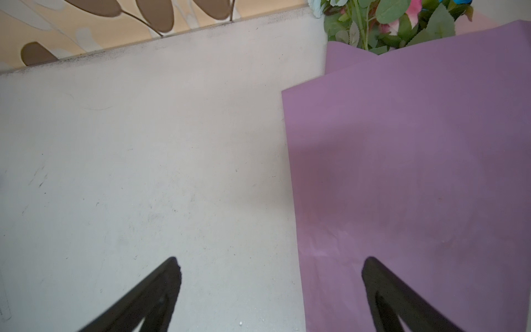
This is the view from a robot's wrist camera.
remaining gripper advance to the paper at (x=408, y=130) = 13 cm
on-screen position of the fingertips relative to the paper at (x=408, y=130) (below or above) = Below
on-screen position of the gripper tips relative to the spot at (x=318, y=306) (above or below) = Above
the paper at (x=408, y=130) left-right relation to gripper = Right
